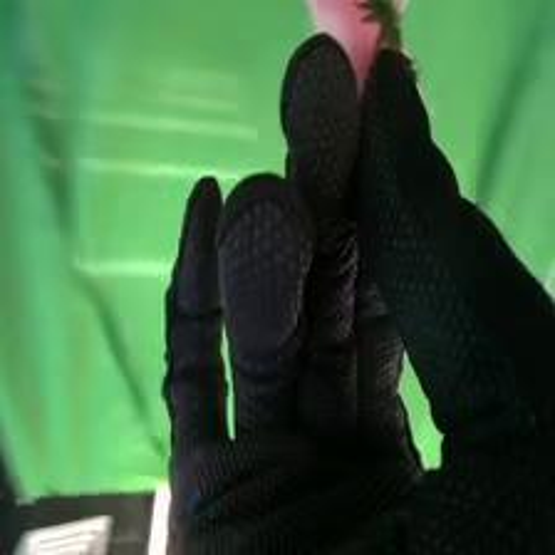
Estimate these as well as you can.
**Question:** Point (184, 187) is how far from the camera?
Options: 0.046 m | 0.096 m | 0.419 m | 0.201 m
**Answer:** 0.419 m

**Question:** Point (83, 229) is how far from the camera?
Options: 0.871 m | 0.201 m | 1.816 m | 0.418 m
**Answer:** 0.418 m

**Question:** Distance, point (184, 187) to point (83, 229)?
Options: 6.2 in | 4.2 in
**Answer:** 6.2 in

